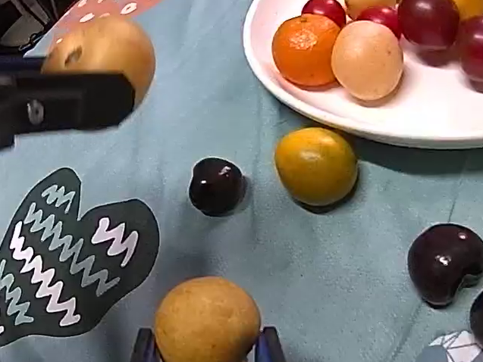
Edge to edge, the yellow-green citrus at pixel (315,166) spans 3.9 cm.
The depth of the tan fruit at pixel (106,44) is 14.6 cm.
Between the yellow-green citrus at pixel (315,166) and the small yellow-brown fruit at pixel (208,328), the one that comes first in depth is the small yellow-brown fruit.
